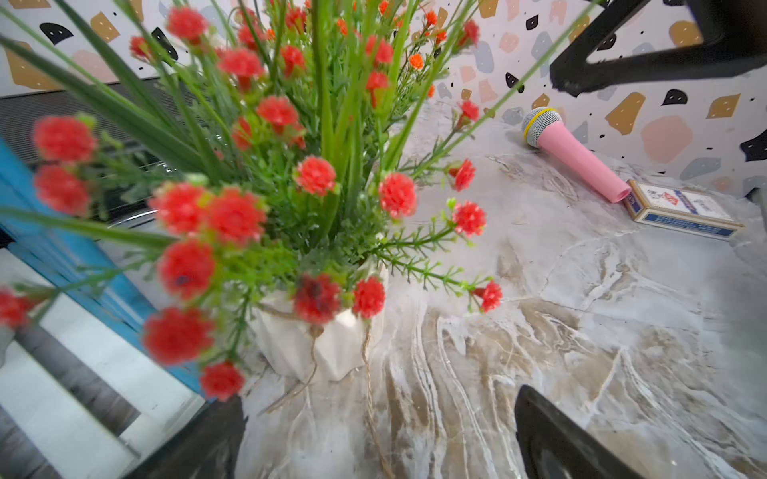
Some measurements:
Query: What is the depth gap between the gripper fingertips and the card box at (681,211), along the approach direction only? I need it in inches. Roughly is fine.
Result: 8
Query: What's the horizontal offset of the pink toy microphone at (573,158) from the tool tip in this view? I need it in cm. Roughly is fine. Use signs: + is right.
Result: 26
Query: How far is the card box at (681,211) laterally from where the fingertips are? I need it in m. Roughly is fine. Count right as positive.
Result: 0.33
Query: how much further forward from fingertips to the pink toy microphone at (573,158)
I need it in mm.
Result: 309
